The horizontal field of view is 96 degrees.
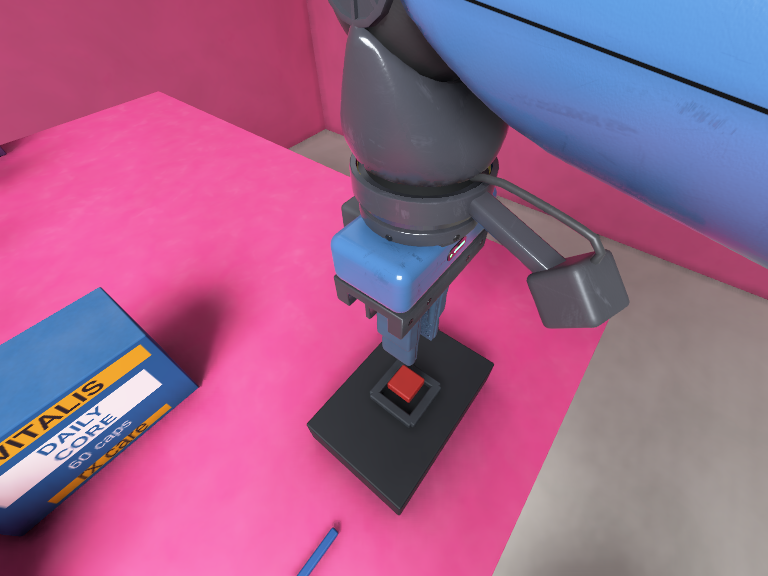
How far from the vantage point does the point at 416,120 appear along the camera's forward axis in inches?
4.48

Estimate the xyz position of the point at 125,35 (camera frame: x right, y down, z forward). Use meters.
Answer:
(-1.082, -1.057, 1.436)

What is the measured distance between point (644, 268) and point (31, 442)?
78.37 inches

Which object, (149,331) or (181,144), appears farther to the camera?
(181,144)

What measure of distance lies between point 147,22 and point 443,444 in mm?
2026

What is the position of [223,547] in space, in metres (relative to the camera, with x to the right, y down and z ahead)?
(-0.148, 0.240, 0.317)

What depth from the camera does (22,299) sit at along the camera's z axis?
1.689 feet

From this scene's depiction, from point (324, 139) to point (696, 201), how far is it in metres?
2.626

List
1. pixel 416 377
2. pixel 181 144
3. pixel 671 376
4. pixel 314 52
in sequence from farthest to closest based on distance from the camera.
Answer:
pixel 314 52 → pixel 671 376 → pixel 181 144 → pixel 416 377

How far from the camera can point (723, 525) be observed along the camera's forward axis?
0.955 metres

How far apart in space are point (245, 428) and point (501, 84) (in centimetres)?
41.1

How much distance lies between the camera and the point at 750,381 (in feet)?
4.011

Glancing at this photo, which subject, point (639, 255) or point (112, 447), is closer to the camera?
point (112, 447)

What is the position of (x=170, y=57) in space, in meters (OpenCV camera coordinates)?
(-0.991, -1.070, 1.593)

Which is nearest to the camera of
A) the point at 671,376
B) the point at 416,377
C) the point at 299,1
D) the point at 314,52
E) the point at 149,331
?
the point at 416,377

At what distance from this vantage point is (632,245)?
1664mm

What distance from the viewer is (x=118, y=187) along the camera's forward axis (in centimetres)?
70.3

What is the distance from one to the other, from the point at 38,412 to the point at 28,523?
13.5 cm

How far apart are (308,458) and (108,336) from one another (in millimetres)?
230

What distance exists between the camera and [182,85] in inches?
66.30

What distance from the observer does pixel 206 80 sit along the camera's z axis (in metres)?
1.758

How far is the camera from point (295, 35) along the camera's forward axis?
201.8cm

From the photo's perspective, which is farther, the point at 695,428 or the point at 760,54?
the point at 695,428
